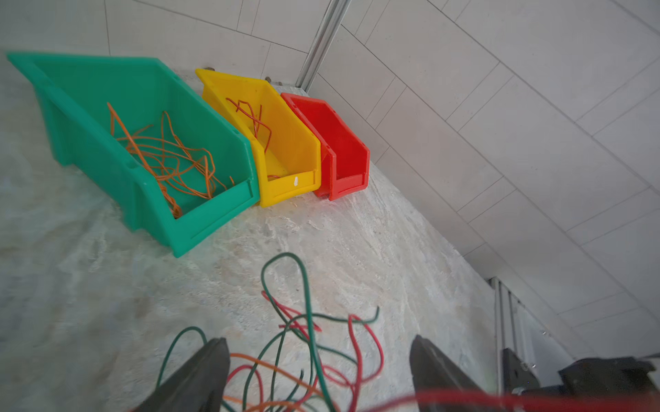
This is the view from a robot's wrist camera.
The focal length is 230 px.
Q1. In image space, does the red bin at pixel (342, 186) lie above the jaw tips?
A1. Yes.

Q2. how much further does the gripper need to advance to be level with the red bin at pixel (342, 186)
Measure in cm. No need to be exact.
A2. Around 30 centimetres forward.

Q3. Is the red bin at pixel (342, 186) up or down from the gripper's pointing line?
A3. You'd move down.

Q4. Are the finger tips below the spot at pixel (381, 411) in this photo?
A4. No.

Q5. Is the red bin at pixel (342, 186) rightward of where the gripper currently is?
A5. Yes.

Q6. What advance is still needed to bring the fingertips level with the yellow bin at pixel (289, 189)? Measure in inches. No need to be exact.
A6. 9 inches.

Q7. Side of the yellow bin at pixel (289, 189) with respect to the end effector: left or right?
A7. Left, I think.

